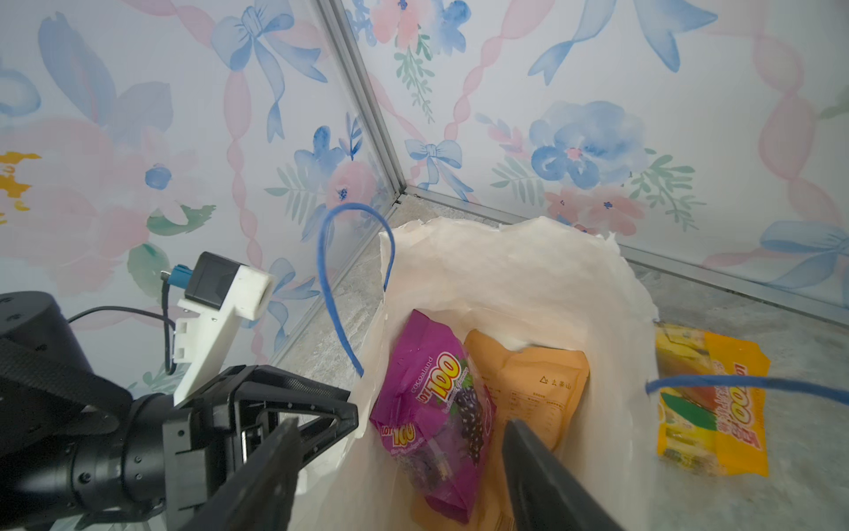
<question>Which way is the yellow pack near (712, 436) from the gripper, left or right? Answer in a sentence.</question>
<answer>For alignment with the yellow pack near (712, 436), the direction of travel is right.</answer>
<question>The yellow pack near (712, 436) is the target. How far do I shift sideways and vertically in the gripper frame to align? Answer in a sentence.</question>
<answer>It's 323 mm right and 203 mm down in the gripper's frame.</answer>
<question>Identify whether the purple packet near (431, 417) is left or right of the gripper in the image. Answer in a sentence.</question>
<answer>Measured against the claw, the purple packet near (431, 417) lies right.</answer>
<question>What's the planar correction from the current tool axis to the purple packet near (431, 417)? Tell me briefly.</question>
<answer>Move the gripper 24 mm right and 168 mm down.</answer>
